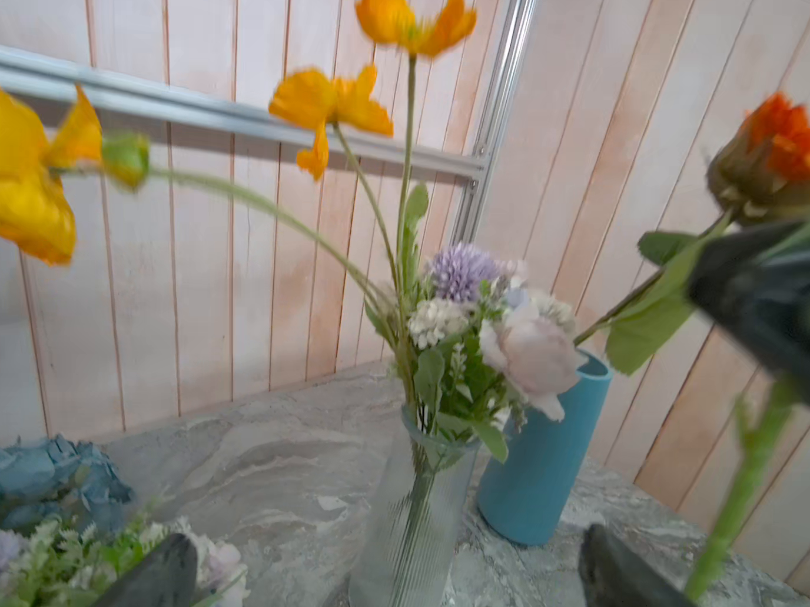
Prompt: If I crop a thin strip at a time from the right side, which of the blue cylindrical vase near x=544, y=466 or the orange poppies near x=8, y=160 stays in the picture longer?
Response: The orange poppies

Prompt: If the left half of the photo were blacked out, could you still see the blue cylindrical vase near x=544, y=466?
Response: Yes

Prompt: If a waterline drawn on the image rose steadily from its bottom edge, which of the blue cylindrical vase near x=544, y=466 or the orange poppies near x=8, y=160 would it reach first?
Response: The blue cylindrical vase

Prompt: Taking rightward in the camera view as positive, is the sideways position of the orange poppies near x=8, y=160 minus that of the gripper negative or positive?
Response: Negative

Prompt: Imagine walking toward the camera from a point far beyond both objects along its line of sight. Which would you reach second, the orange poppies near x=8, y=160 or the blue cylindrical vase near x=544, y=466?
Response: The orange poppies

